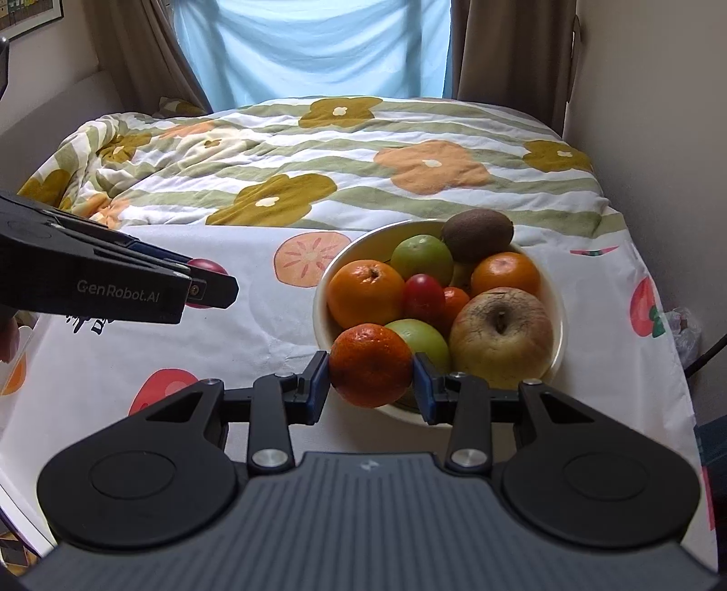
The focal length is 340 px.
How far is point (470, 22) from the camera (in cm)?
97.7
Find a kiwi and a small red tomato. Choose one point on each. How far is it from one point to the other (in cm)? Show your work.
Kiwi: pixel (473, 234), depth ≈ 27.4 cm
Small red tomato: pixel (422, 290), depth ≈ 23.1 cm
Gap in the image plane ≈ 6.8 cm
Depth gap = 27.4 - 23.1 = 4.3 cm
Distance = √(gap in the image plane² + depth gap²) = √(6.8² + 4.3²) = 8.0 cm
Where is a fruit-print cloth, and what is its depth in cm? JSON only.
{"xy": [94, 370], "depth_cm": 25.0}
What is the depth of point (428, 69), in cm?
130.5
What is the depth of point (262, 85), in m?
1.390
